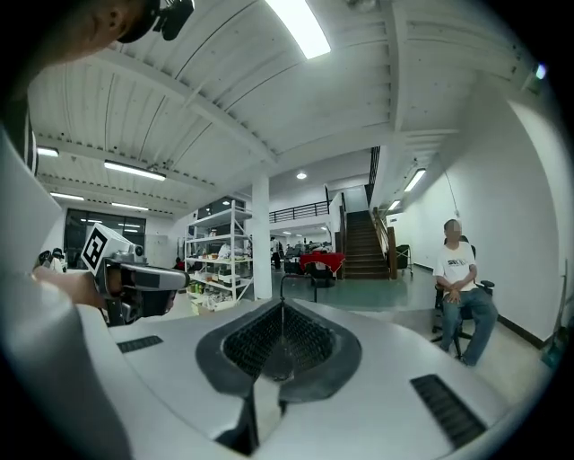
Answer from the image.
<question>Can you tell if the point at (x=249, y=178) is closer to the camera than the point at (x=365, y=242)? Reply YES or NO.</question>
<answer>YES</answer>
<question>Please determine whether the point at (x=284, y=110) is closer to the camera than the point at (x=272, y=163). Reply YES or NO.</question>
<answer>YES</answer>
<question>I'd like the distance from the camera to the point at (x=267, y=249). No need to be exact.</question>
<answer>The camera is separated from the point at (x=267, y=249) by 2.5 m.</answer>
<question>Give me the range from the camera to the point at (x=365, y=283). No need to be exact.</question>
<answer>In camera coordinates, the point at (x=365, y=283) has a depth of 2.8 m.</answer>
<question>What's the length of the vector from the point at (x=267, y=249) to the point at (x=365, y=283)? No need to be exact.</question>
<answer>The distance of the point at (x=267, y=249) from the point at (x=365, y=283) is about 2.4 m.</answer>
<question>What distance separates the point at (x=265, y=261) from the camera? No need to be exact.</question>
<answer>The z-distance from the camera to the point at (x=265, y=261) is 2.4 m.</answer>
